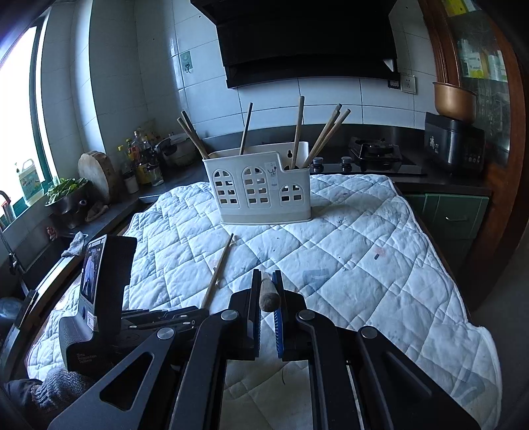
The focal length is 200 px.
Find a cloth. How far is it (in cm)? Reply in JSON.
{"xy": [403, 293], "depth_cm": 21.1}
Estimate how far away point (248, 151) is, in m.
0.385
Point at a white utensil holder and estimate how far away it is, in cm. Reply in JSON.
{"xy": [254, 190], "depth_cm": 36.6}
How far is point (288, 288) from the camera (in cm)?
26.4
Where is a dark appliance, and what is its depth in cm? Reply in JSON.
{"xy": [276, 50], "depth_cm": 69.9}
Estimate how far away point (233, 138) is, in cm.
106.9
